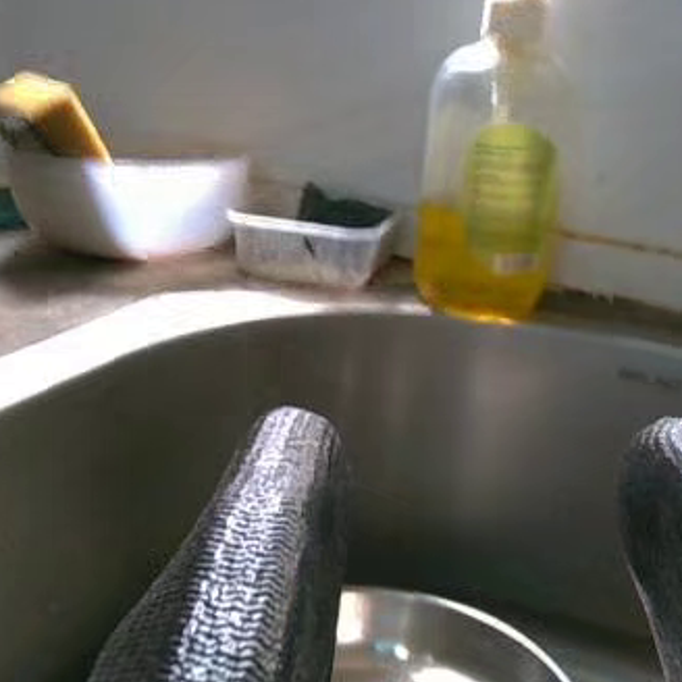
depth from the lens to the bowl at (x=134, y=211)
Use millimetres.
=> 425 millimetres
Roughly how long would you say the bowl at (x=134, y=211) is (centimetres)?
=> 11.1 centimetres
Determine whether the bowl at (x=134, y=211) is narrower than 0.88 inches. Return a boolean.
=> False
